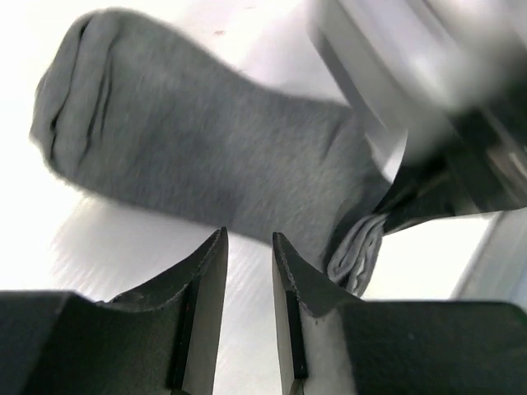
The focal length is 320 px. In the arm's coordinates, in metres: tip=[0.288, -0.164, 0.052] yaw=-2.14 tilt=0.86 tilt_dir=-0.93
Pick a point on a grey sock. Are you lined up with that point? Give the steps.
Grey sock: pixel (145, 123)
Spot straight below the gripper: (224, 222)
Error right in the image ≈ -0.043 m
Error up in the image ≈ 0.056 m
Image right, in the arm's axes = (cos(yaw), sin(yaw)) = (cos(-2.14), sin(-2.14)) = (-0.539, -0.842)
Image up, in the arm's axes = (-sin(yaw), cos(yaw)) = (0.842, -0.539)
Move = error right * image right + error up * image up = -0.043 * (-0.539, -0.842) + 0.056 * (0.842, -0.539) = (0.070, 0.006) m
Target = tip + move = (0.288, -0.164) + (0.070, 0.006) = (0.358, -0.158) m
Distance to move = sqrt(0.070^2 + 0.006^2) = 0.070 m
Lined up (within 0.02 m)? 0.070 >= 0.02, so no
